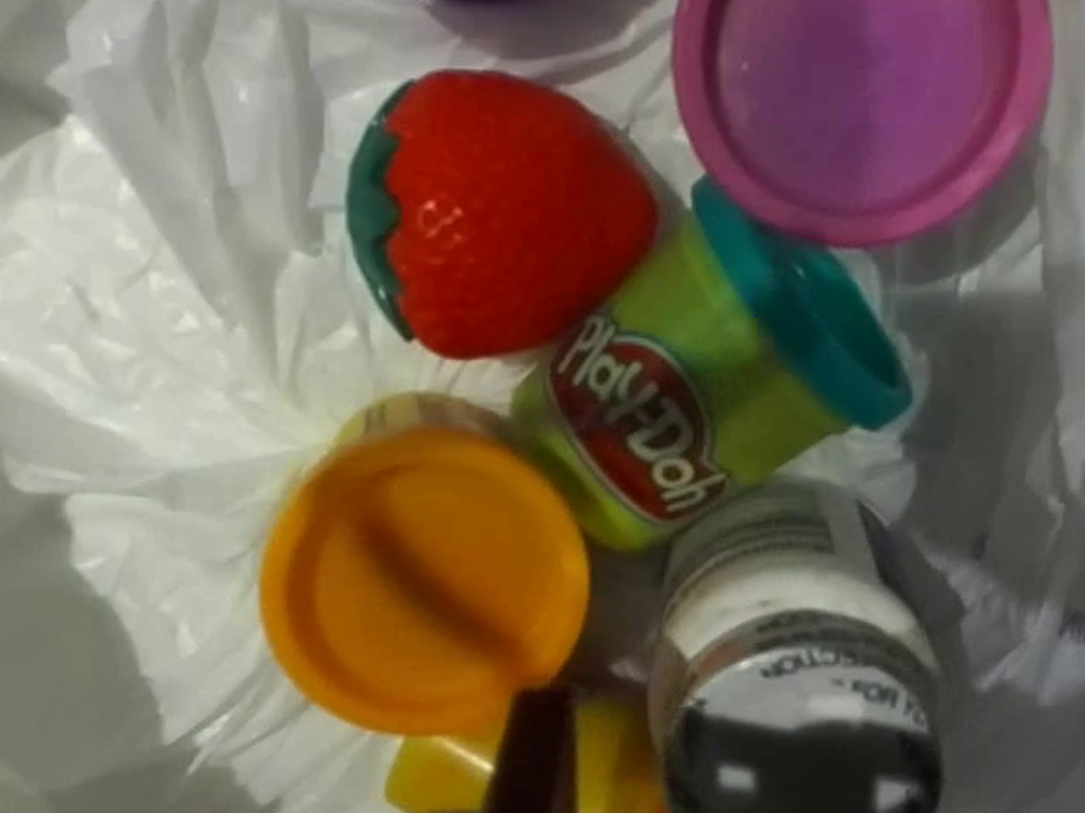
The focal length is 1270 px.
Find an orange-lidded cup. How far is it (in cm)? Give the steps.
Position in the image: (424, 578)
Edges: (309, 700), (539, 470)
Size in pixels = √((539 - 309)² + (700 - 470)²) = 325 px
Physical size ≈ 5.1 cm
Distance from the camera = focal length × physical size / size in pixels = 1270 × 5.1 / 325 = 19.9 cm
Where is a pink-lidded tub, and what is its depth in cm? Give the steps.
Position in the image: (866, 76)
Edges: (675, 89), (1049, 89)
Size in pixels = 1049 - 675 = 374 px
Physical size ≈ 5.0 cm
Distance from the camera = focal length × physical size / size in pixels = 1270 × 5.0 / 374 = 17.0 cm
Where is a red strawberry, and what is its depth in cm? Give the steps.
Position in the image: (511, 217)
Edges: (512, 353), (521, 78)
Size in pixels = √((521 - 512)² + (353 - 78)²) = 275 px
Physical size ≈ 4.3 cm
Distance from the camera = focal length × physical size / size in pixels = 1270 × 4.3 / 275 = 19.9 cm
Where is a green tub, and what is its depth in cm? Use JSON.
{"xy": [684, 383], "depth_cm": 20.0}
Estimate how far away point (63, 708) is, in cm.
26.1
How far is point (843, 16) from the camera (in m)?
0.17
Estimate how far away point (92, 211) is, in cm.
23.4
